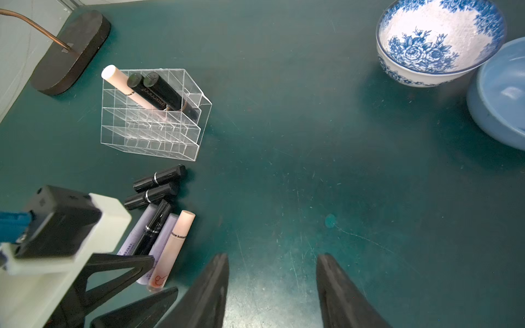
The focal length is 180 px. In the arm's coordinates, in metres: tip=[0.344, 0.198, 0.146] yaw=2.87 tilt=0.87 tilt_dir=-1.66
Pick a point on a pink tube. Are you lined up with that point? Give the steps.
Pink tube: at (122, 85)
Spot straight below the gripper: (292, 251)
Gap right in the picture ~ -0.194 m
Gap up in the picture ~ 0.173 m
Picture right, in the arm's axes = (cos(yaw), sin(yaw)) = (cos(2.87), sin(2.87)) = (-0.963, 0.268)
Picture up, in the arm's axes = (-sin(yaw), cos(yaw)) = (-0.268, -0.963)
Move = gap right * picture right + gap up * picture up = -0.194 * (-0.963, 0.268) + 0.173 * (-0.268, -0.963) = (0.140, -0.219) m
Goal = tip + move = (0.344, 0.198) + (0.140, -0.219) = (0.484, -0.021) m
Length of the move = sqrt(0.140**2 + (-0.219)**2) = 0.260 m
Lined up (within 0.02 m)? 0.260 >= 0.02, so no
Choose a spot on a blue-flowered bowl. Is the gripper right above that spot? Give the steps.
Blue-flowered bowl: at (437, 43)
Spot straight below the gripper: (292, 251)
Gap right in the picture ~ 0.198 m
Gap up in the picture ~ 0.232 m
Picture right, in the arm's axes = (cos(yaw), sin(yaw)) = (cos(2.87), sin(2.87)) = (-0.963, 0.268)
Picture up, in the arm's axes = (-sin(yaw), cos(yaw)) = (-0.268, -0.963)
Move = gap right * picture right + gap up * picture up = 0.198 * (-0.963, 0.268) + 0.232 * (-0.268, -0.963) = (-0.253, -0.170) m
Goal = tip + move = (0.344, 0.198) + (-0.253, -0.170) = (0.091, 0.028) m
Length of the move = sqrt((-0.253)**2 + (-0.170)**2) = 0.305 m
Lined up (within 0.02 m)? 0.305 >= 0.02, so no
